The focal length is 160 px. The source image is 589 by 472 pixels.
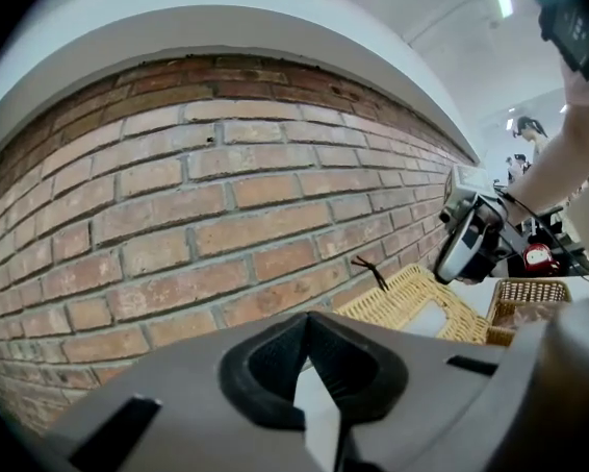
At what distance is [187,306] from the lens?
195 mm

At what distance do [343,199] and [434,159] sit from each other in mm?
713

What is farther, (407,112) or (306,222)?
(407,112)

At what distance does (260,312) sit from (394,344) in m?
0.22

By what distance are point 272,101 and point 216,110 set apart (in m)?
0.12

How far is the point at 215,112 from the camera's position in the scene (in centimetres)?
23.1

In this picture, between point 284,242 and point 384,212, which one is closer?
point 284,242

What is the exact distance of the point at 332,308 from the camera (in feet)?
0.91

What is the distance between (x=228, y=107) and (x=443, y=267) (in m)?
0.43

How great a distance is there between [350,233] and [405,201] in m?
0.26

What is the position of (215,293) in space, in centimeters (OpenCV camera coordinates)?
(-11.6, 8.4, 21.2)

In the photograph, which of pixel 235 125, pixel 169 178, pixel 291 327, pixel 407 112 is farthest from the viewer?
pixel 407 112

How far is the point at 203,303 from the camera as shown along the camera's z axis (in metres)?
0.20

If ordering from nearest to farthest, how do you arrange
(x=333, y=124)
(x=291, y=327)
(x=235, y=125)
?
(x=291, y=327), (x=235, y=125), (x=333, y=124)

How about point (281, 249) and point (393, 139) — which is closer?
point (281, 249)

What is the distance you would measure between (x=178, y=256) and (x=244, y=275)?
10.0 cm

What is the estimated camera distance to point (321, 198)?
0.958 feet

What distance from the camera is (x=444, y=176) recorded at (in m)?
0.61

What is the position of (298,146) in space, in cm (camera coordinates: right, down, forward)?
(0.5, -17.7, 28.6)

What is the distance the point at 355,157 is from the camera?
1.117 ft

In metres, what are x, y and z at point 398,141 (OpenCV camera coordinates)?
(0.359, -0.336, 0.436)

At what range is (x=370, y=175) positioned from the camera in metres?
0.35

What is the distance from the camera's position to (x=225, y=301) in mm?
216
